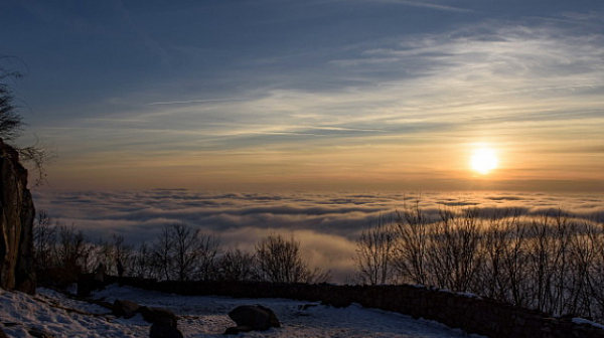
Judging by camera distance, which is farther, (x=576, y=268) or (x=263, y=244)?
(x=263, y=244)

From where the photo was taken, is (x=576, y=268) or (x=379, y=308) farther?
(x=576, y=268)

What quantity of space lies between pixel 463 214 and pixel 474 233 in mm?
1455

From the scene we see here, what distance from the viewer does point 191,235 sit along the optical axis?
65.7 metres

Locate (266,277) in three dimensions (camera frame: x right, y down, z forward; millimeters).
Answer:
(-4062, 12302, 52812)

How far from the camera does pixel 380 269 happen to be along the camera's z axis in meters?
40.7

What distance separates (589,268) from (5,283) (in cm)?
3129

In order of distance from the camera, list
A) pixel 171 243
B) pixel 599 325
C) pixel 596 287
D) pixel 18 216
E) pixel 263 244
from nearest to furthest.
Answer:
pixel 599 325, pixel 18 216, pixel 596 287, pixel 263 244, pixel 171 243

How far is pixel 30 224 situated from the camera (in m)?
19.4

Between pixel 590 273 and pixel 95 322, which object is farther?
pixel 590 273

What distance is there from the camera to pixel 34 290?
1850cm

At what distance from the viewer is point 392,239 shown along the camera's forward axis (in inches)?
1526

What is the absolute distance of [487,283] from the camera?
30469 mm

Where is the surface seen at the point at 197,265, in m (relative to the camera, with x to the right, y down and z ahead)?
(-13.95, 12.87, 62.19)

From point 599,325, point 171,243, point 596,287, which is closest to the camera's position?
point 599,325

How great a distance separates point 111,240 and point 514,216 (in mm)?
62364

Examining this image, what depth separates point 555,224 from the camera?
3006 centimetres

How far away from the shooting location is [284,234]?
2260 inches

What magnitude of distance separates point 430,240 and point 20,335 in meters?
26.6

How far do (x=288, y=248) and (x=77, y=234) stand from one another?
26.5 metres

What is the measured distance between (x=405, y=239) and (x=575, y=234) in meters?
10.8

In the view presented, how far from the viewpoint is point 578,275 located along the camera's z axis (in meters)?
29.2

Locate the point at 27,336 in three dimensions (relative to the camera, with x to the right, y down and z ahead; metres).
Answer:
(-6.91, 4.22, 11.70)
